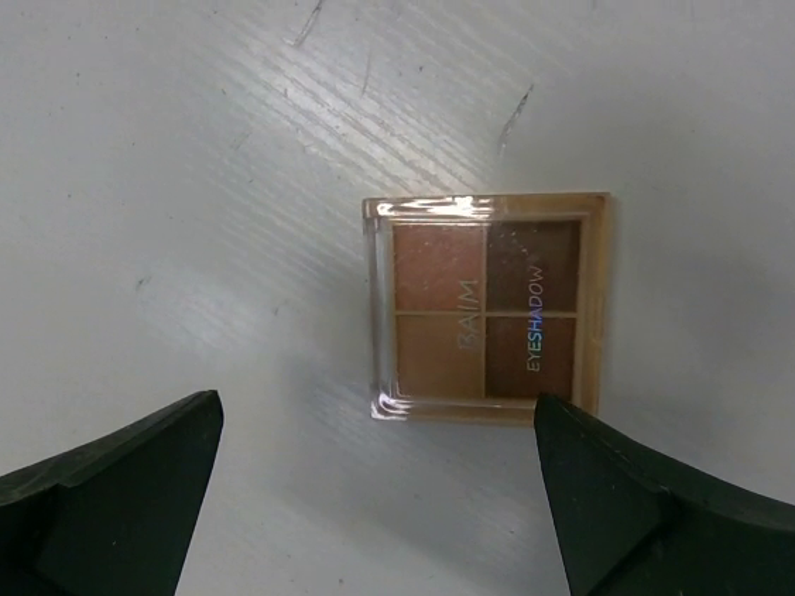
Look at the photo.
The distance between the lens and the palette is 0.16 m.
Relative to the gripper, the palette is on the right.
